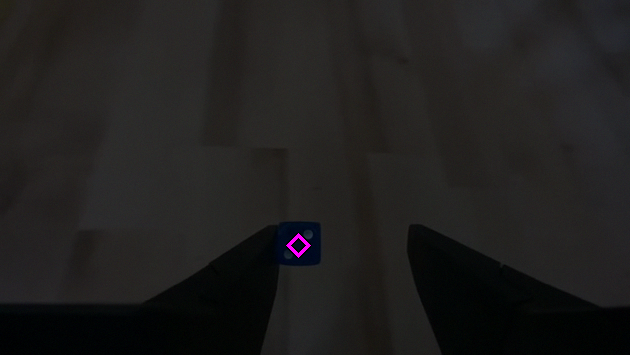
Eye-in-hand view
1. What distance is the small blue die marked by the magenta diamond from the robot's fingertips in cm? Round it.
About 2 cm.
